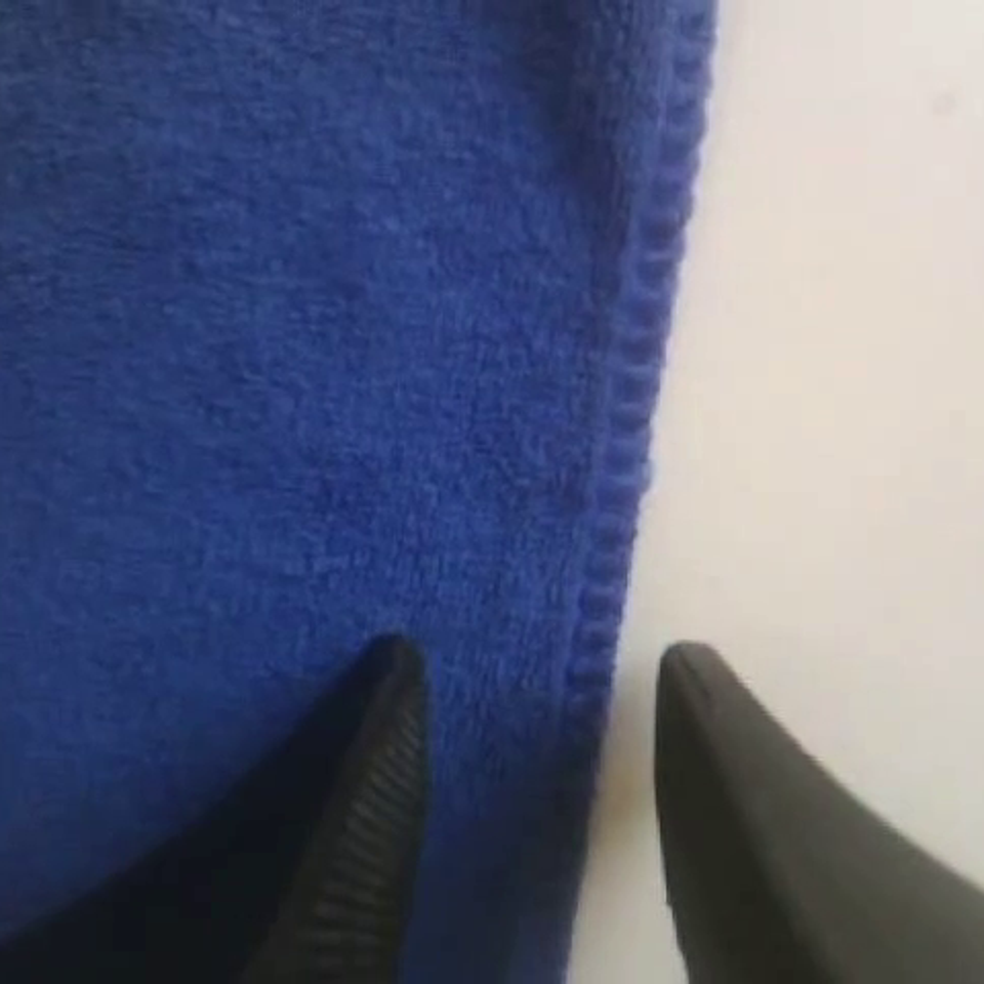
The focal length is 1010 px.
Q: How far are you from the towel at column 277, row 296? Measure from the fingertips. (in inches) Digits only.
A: 2.5
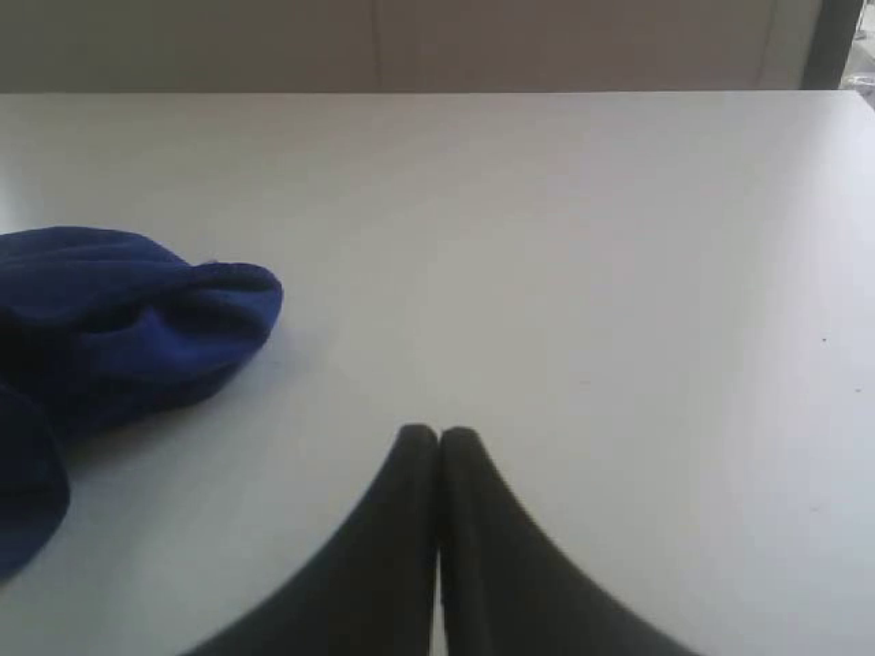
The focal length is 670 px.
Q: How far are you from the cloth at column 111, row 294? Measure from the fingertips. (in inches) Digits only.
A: 8.6
